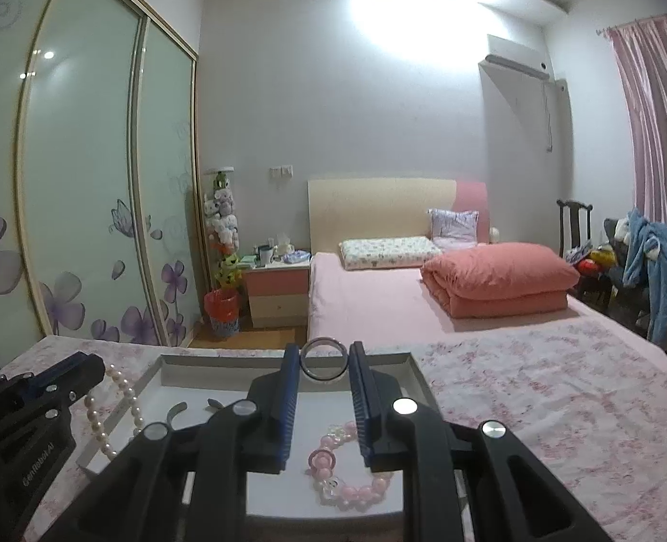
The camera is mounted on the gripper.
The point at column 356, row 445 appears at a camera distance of 0.8 feet.
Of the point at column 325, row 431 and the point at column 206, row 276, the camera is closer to the point at column 325, row 431.
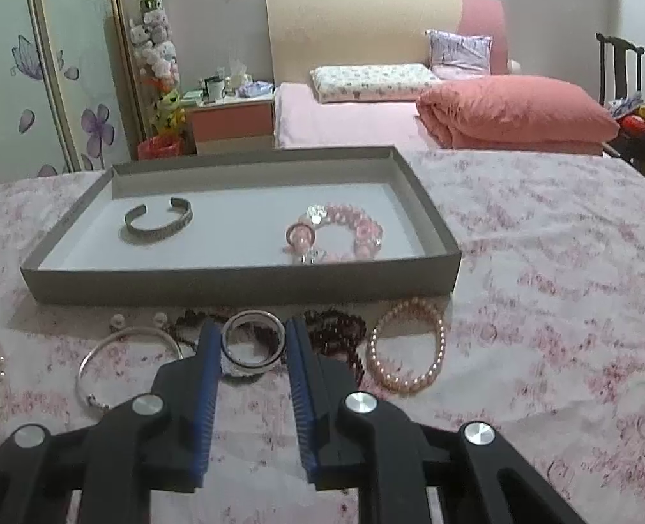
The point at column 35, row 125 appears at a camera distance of 3.8 feet.
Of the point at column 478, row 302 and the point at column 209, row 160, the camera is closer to the point at column 478, row 302.
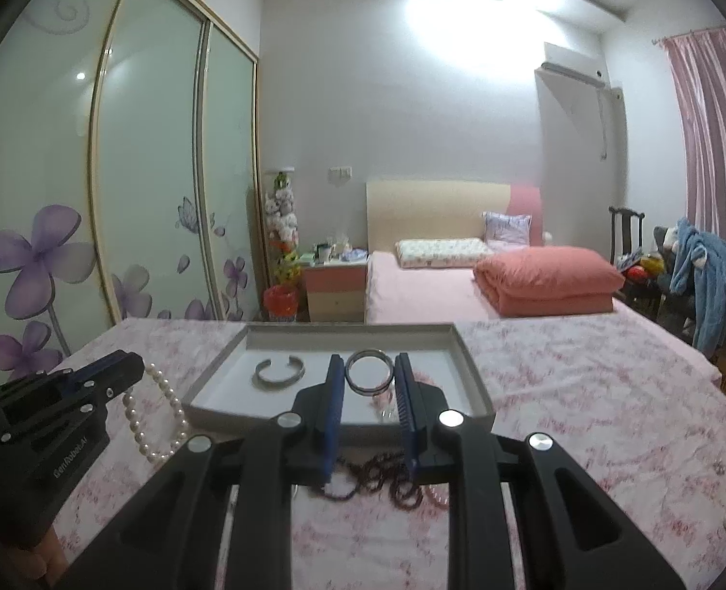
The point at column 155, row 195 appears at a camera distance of 3.5 feet.
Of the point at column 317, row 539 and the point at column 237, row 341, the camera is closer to the point at column 317, row 539.
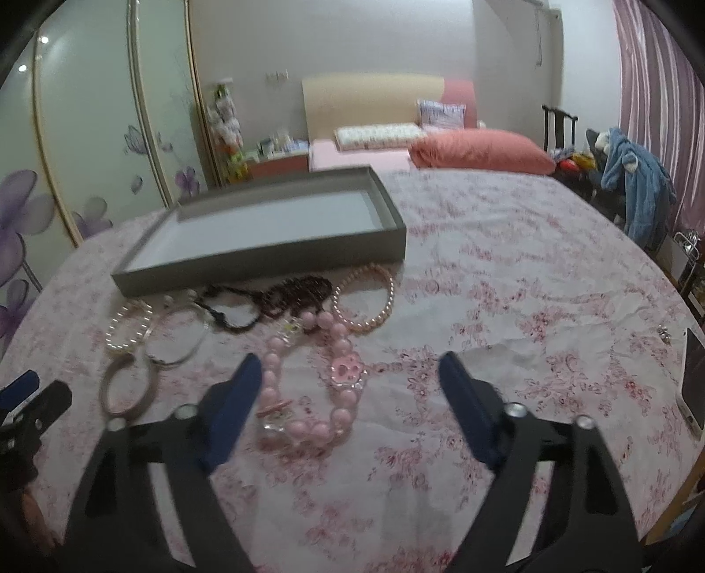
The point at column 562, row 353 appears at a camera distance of 0.5 feet.
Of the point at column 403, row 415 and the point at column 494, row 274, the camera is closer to the point at column 403, row 415.
